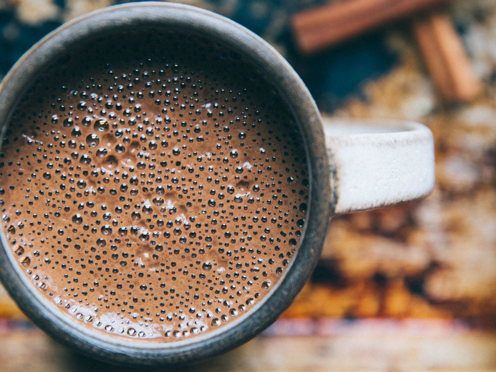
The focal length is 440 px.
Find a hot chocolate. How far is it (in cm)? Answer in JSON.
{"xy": [151, 186], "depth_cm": 10.6}
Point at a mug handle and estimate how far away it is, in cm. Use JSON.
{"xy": [378, 162], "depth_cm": 10.0}
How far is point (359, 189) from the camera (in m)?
0.100
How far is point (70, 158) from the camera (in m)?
0.105
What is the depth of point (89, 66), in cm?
10.4
